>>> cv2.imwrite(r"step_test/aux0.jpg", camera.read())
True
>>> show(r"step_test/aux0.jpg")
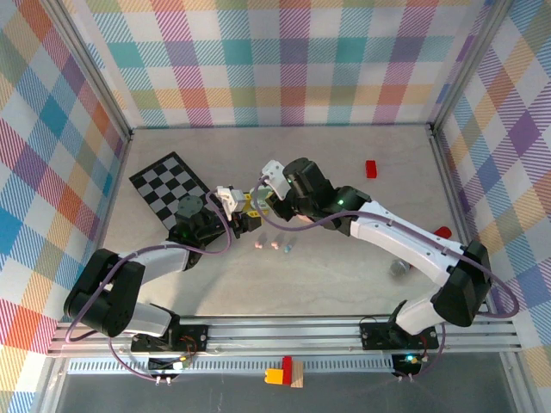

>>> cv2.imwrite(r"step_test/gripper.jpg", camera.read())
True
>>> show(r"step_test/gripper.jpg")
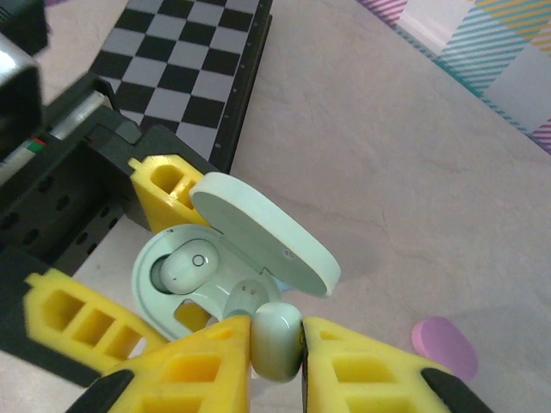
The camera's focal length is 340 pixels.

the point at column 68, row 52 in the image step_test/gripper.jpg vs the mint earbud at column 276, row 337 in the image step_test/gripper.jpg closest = mint earbud at column 276, row 337 in the image step_test/gripper.jpg
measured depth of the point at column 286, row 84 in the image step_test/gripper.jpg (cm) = 45.4
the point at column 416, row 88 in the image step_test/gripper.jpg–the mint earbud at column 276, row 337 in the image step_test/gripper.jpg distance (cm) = 48.7
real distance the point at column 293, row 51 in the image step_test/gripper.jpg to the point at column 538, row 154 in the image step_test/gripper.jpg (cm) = 36.2
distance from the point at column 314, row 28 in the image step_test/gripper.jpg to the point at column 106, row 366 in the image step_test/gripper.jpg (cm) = 52.9
